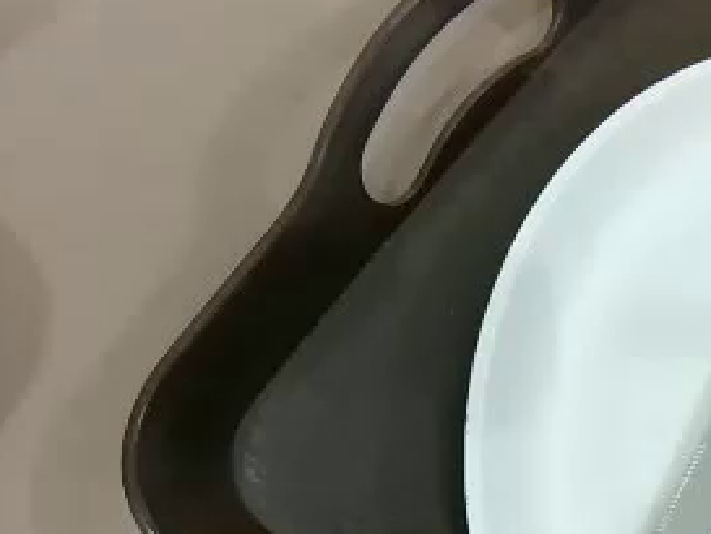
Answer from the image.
1. Camera-to-point at [681, 347] range? In inches, please.
9.4 inches.
2. How far from the camera would you say the point at [285, 100] is? In inches, please.
10.5 inches.
3. Say the depth of the point at [394, 141]. In inches, please.
10.4 inches.
4. How far does the point at [389, 280] lie from the point of view of this shot? In inches, please.
10.0 inches.
5. I'm wondering how far the point at [141, 212] is from the point at [389, 280]. In inches, please.
2.8 inches.
